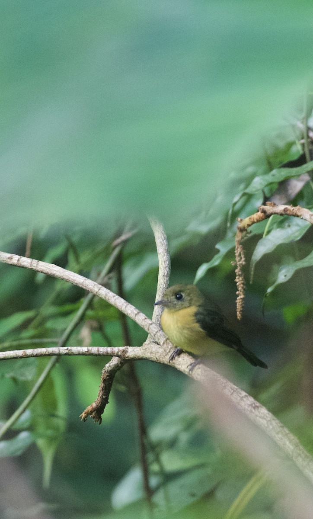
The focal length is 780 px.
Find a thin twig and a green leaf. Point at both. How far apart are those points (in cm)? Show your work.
Thin twig: pixel (134, 390), depth ≈ 79.2 cm
Green leaf: pixel (50, 417), depth ≈ 77.5 cm
Gap across the image ≈ 8.6 cm
Depth gap = 79.2 - 77.5 = 1.7 cm
Straight-line distance = √(gap across the image² + depth gap²) = √(8.6² + 1.7²) = 8.8 cm
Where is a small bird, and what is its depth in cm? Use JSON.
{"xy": [199, 325], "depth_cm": 61.7}
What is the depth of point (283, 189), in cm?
57.6
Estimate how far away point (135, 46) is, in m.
0.279
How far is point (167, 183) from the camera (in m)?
0.266
